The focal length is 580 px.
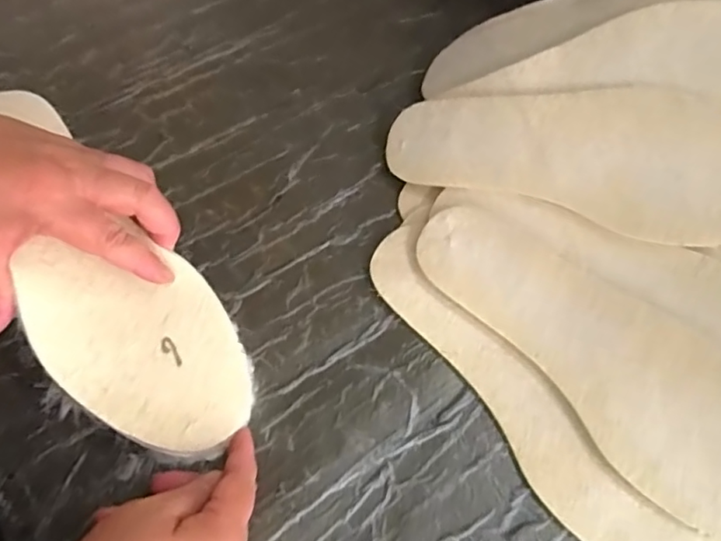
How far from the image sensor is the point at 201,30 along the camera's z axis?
52.0 centimetres

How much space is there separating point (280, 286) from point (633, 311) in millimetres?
237

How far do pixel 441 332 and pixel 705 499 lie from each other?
179 millimetres

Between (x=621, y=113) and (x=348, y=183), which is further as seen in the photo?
(x=348, y=183)

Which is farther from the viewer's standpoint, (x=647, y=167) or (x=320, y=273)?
(x=320, y=273)

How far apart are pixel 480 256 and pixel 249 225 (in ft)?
0.561

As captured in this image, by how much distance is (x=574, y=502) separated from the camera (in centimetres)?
34.2

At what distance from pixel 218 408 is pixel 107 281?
103 millimetres

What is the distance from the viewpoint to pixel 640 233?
368 millimetres

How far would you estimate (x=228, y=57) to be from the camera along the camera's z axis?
0.508m

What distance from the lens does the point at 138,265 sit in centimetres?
33.7

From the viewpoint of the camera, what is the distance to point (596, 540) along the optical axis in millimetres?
335

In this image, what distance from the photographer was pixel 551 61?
15.58 inches

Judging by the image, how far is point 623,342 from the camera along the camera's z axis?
0.357 meters

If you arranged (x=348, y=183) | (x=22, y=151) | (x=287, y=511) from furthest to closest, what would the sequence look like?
(x=348, y=183), (x=287, y=511), (x=22, y=151)

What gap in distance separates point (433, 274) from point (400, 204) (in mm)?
70

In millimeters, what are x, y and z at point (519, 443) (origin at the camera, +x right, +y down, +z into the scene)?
(99, 107, 361)

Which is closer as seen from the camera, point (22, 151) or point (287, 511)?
point (22, 151)

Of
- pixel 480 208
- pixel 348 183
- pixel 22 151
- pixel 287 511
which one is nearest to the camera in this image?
pixel 22 151

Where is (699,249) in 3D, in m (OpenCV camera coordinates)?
(0.213, -0.013, 0.353)

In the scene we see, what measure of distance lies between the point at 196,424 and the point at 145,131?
24.9cm

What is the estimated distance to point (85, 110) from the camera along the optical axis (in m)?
0.475

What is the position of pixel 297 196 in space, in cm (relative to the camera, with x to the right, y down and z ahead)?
(-4.9, -5.8, 45.0)
